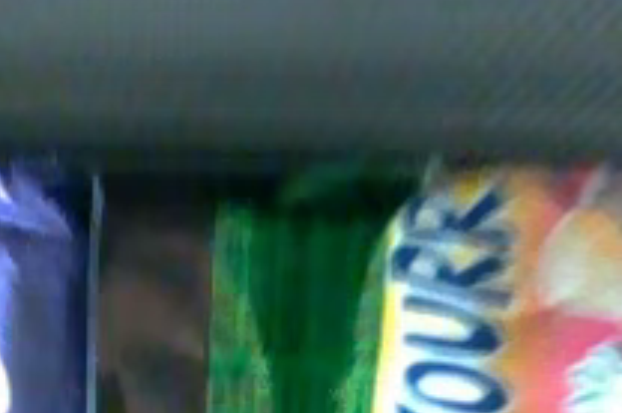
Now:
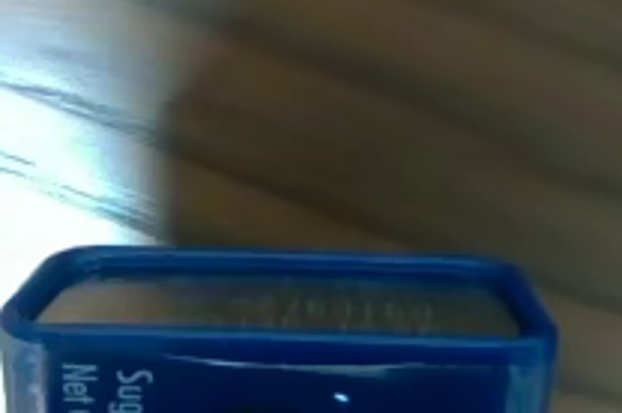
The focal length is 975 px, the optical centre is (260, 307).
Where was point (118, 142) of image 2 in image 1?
out of view
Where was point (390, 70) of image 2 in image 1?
out of view
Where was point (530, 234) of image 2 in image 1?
out of view
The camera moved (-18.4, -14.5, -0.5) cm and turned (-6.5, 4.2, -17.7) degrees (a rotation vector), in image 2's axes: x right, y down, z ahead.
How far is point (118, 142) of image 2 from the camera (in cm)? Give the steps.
In image 1: out of view, so can't triangulate
Depth by eye ~ 9.9 cm
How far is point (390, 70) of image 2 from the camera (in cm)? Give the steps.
In image 1: out of view, so can't triangulate
Depth by eye ~ 9.5 cm
